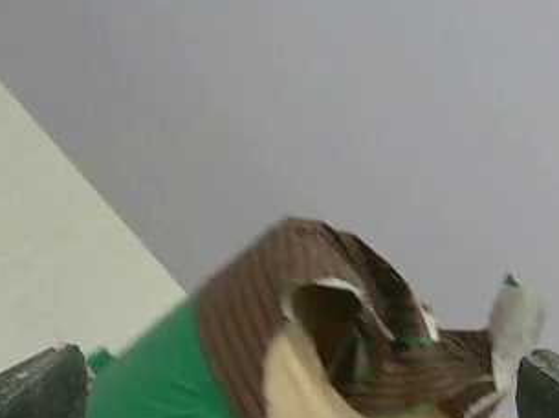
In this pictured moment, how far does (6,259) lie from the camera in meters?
0.301

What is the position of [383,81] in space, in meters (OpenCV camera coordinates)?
(0.061, -0.073, 0.423)

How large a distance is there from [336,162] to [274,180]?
0.043m

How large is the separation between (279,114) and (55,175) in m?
0.145

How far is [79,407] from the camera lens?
0.141 m

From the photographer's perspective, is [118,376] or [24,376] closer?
[24,376]

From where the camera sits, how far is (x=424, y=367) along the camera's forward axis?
0.731 feet

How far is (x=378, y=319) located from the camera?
0.217 m

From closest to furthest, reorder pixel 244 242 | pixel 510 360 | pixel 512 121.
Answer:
pixel 510 360, pixel 512 121, pixel 244 242

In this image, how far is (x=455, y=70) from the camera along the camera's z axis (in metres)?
0.410

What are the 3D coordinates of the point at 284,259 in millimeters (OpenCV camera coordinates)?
(2, 15, 207)

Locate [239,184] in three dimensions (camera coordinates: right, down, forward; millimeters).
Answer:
(-25, -15, 469)

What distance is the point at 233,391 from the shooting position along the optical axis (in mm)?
199

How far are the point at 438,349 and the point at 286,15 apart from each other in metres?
0.257

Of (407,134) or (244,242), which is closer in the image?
(407,134)

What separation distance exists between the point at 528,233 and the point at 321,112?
0.145m

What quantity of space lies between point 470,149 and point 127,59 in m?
0.215

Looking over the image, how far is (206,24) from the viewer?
0.439 metres

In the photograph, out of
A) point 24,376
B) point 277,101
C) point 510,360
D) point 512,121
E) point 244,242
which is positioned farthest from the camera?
point 244,242

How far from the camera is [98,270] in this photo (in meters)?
0.343

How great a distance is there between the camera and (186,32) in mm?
444

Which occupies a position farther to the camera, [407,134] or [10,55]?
[10,55]

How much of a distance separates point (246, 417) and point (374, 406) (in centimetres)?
4.3
